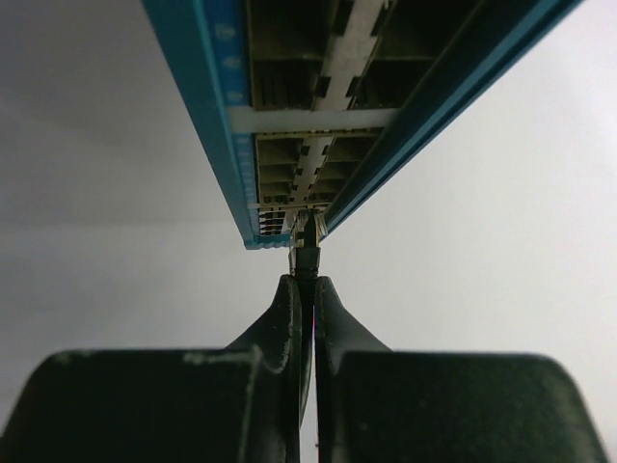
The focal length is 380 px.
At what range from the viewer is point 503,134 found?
1.120 ft

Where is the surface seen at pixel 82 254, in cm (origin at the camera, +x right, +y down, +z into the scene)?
(-19.7, 1.6, 32.0)

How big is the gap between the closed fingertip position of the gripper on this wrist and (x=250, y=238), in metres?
0.03

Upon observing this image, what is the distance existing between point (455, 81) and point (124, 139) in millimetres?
304

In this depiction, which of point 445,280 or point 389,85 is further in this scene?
point 445,280

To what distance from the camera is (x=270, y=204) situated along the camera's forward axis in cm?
12.1

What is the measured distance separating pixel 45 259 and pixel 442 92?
1.179 feet

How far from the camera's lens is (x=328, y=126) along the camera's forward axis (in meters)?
0.07

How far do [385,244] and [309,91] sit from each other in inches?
10.95

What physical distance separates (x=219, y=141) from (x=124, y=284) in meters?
0.30

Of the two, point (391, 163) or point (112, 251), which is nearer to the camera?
point (391, 163)

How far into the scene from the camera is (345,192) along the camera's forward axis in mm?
111

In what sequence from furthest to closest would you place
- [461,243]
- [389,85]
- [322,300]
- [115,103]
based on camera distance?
[461,243], [115,103], [322,300], [389,85]

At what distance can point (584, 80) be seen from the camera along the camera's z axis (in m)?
0.35

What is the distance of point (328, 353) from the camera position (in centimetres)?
7.4

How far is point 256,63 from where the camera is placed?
0.06m

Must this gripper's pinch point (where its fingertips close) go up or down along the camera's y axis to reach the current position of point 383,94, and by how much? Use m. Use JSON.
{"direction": "up", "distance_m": 0.045}

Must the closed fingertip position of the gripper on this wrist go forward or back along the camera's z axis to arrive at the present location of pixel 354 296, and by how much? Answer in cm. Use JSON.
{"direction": "forward", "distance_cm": 19.2}

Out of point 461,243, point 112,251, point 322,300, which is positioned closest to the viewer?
point 322,300

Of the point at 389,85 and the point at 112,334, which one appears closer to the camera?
the point at 389,85

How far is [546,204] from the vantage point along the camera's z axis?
35.8 cm

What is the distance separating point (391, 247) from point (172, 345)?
0.22 m

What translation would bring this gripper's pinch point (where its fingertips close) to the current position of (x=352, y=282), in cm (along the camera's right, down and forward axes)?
(3.8, 2.2, 18.9)

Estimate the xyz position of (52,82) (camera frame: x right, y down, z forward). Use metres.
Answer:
(-0.202, -0.119, 0.290)

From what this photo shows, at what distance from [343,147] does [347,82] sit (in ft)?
0.08

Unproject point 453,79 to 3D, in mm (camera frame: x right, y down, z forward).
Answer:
(23, -25, 60)

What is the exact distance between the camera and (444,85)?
6.2 centimetres
